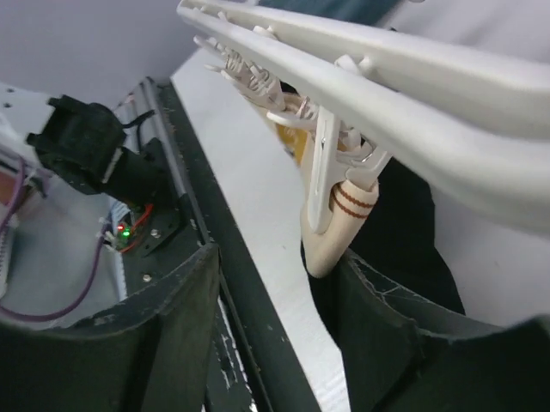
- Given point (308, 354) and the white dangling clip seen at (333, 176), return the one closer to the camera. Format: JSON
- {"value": "white dangling clip seen at (333, 176)"}
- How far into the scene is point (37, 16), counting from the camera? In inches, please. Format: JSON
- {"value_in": 22.9}
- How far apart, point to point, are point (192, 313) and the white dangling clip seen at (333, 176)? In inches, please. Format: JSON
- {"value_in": 2.1}
